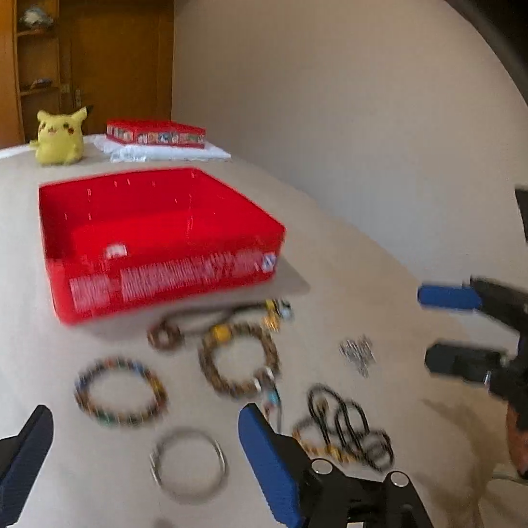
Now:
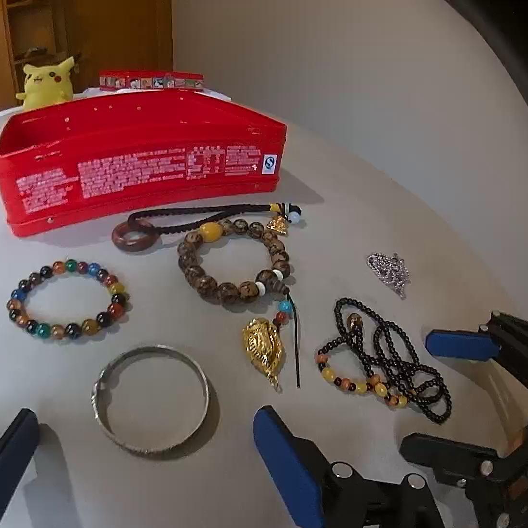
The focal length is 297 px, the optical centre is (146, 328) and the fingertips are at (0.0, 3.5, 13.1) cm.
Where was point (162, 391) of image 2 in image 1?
[194, 461]
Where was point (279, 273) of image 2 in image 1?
[270, 373]
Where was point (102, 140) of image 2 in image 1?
[142, 256]
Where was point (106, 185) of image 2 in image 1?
[141, 290]
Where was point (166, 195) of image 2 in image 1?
[187, 293]
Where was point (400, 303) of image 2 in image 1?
[363, 381]
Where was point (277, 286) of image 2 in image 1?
[269, 382]
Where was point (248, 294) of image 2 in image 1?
[248, 390]
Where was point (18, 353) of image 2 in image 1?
[91, 434]
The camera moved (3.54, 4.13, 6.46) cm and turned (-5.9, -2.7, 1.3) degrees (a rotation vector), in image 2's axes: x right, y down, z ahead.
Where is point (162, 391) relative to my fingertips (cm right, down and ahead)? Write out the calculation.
Same point in image 1: (194, 461)
Lens distortion: too large to triangulate
Depth: about 12.3 cm
Right of the camera = (x - centre x) * depth / focal length = (162 - 146) * 12.3 / 297 = 0.7 cm
Down from the camera = (y - centre y) * depth / focal length = (391 - 328) * 12.3 / 297 = 2.6 cm
From the fingertips = (right, down, depth) - fingertips = (0.7, 2.6, 12.3) - (0.0, 3.5, 13.1) = (0.7, -0.9, -0.8) cm
Is that point where the fingertips would close? maybe
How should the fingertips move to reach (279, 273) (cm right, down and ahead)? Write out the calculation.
Same point in image 1: (270, 373)
Lens distortion: too large to triangulate
Depth: about 15.2 cm
Right of the camera: about 7.4 cm
Down from the camera: about -3.1 cm
From the fingertips = (right, down, depth) - fingertips = (7.4, -3.1, 15.2) - (0.0, 3.5, 13.1) = (7.4, -6.6, 2.1) cm
Is that point where the fingertips would close? no
